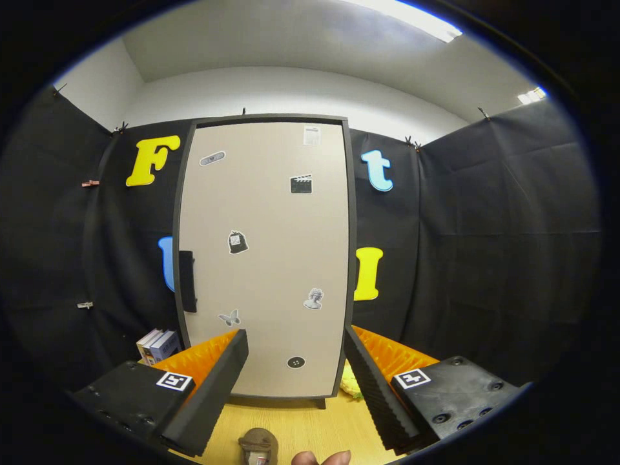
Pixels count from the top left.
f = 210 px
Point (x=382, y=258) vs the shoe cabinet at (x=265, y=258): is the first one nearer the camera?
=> no
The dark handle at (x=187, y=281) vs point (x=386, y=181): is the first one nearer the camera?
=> yes
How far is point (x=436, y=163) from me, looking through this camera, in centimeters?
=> 94 cm
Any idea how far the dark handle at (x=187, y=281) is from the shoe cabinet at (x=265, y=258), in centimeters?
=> 18 cm
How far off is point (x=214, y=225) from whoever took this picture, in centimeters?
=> 41 cm
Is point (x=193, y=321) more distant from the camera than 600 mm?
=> no
